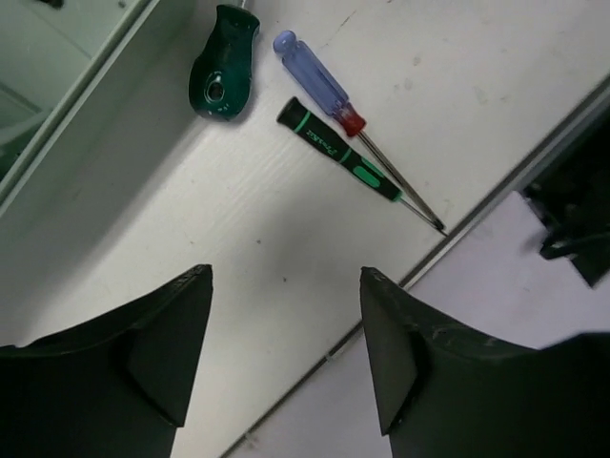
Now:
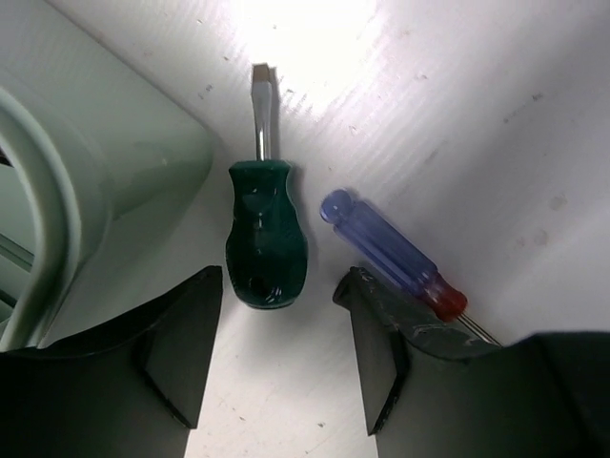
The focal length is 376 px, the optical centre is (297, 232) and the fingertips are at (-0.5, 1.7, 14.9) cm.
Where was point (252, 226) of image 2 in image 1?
[223, 49]
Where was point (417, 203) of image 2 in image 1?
[335, 53]
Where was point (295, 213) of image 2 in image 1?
[251, 61]
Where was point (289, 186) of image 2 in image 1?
[254, 37]
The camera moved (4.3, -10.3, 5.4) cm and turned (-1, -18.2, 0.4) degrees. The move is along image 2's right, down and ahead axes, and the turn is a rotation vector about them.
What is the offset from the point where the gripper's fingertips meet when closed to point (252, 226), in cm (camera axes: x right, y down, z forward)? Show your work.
Match in image 1: (223, 49)
Lens distortion: small
With the camera's turn undone = (223, 49) rotated by (1, 18.2, -0.4) degrees = (342, 43)
Parallax in y = 43 − 226 = -183 px
Pixels from centre = 43 − 232 = -189 px
Depth = (focal length × move down − pixels from centre × move ahead) / parallax = (376 × (-10.3) − (-189) × 5.4) / (-183) = (-3872.8 − (-1020.6)) / (-183) = -2852.2 / (-183) = 15.6 cm
Right of the camera = (x − centre x) × depth / focal length = (252 − 297) × 15.6 / 376 = -1.9 cm
Down from the camera = (y − centre y) × depth / focal length = (226 − 232) × 15.6 / 376 = -0.2 cm
From the fingertips = (right, down, depth) − fingertips = (-1.9, -0.2, 15.6) − (-0.5, 1.7, 14.9) = (-1.4, -1.9, 0.7) cm
Between the fingers? no
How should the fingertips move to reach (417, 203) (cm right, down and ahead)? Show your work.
Match in image 1: (335, 53)
Lens distortion: small
With the camera's turn undone = (335, 53) rotated by (1, 18.2, -0.4) degrees = (464, 28)
Parallax in y = 28 − 203 = -175 px
Pixels from centre = 28 − 232 = -204 px
Depth = (focal length × move down − pixels from centre × move ahead) / parallax = (376 × (-10.3) − (-204) × 5.4) / (-175) = (-3872.8 − (-1101.6)) / (-175) = -2771.2 / (-175) = 15.8 cm
Right of the camera = (x − centre x) × depth / focal length = (417 − 297) × 15.8 / 376 = 5.0 cm
Down from the camera = (y − centre y) × depth / focal length = (203 − 232) × 15.8 / 376 = -1.2 cm
From the fingertips = (right, down, depth) − fingertips = (5.0, -1.2, 15.8) − (-0.5, 1.7, 14.9) = (5.5, -2.9, 0.9) cm
Between the fingers? no
